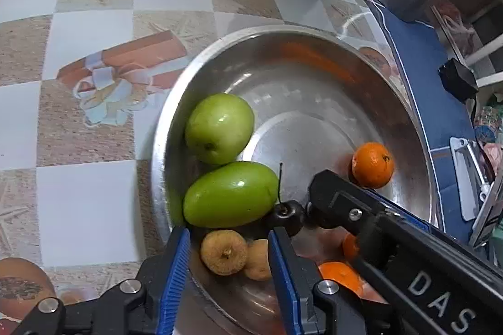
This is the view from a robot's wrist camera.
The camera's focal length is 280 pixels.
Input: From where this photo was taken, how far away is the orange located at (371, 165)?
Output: About 19.2 centimeters.
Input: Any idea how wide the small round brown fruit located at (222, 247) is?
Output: About 2.6 centimeters.
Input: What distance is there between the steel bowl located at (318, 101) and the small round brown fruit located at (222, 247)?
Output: About 14.6 centimeters.
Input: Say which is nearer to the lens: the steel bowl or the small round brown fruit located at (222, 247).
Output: The small round brown fruit.
